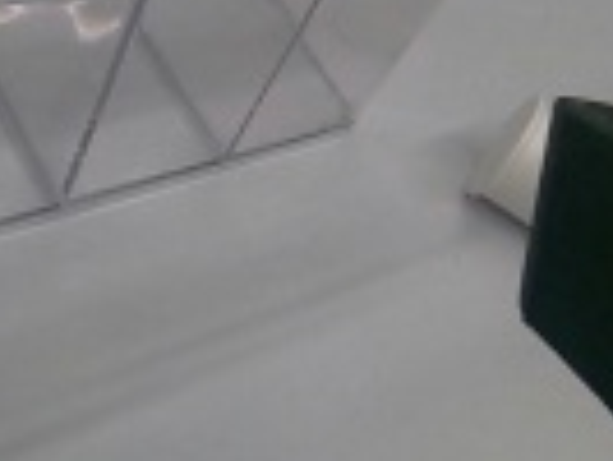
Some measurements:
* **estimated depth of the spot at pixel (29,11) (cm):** 14.1
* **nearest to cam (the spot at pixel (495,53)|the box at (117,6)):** box at (117,6)
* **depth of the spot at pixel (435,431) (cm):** 20.7
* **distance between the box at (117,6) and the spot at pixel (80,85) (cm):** 1.8
